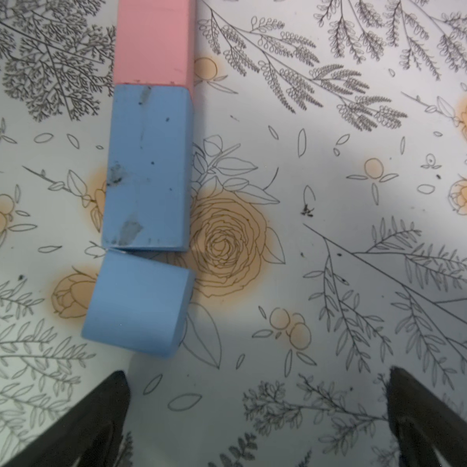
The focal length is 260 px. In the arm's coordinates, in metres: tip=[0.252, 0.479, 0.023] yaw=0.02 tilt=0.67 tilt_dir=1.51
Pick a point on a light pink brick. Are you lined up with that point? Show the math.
Light pink brick: at (153, 41)
Spot straight below the gripper: (255, 375)
Error right in the image ≈ -0.045 m
Error up in the image ≈ 0.127 m
Image right, in the arm's axes = (cos(yaw), sin(yaw)) = (cos(0.02), sin(0.02)) = (1.000, 0.020)
Image up, in the arm's axes = (-sin(yaw), cos(yaw)) = (-0.020, 1.000)
Move = error right × image right + error up × image up = -0.045 × (1.000, 0.020) + 0.127 × (-0.020, 1.000) = (-0.048, 0.126) m
Goal = tip + move = (0.252, 0.479) + (-0.048, 0.126) = (0.204, 0.605) m
Distance to move = √((-0.048)² + 0.126²) = 0.135 m
Lined up (within 0.02 m)? 0.135 ≥ 0.02, so no
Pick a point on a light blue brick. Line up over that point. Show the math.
Light blue brick: at (147, 165)
Spot straight below the gripper: (255, 375)
Error right in the image ≈ -0.044 m
Error up in the image ≈ 0.075 m
Image right, in the arm's axes = (cos(yaw), sin(yaw)) = (cos(0.02), sin(0.02)) = (1.000, 0.020)
Image up, in the arm's axes = (-sin(yaw), cos(yaw)) = (-0.020, 1.000)
Move = error right × image right + error up × image up = -0.044 × (1.000, 0.020) + 0.075 × (-0.020, 1.000) = (-0.045, 0.074) m
Goal = tip + move = (0.252, 0.479) + (-0.045, 0.074) = (0.207, 0.553) m
Distance to move = √((-0.045)² + 0.074²) = 0.087 m
Lined up before moving (within 0.02 m)? 0.087 ≥ 0.02, so no
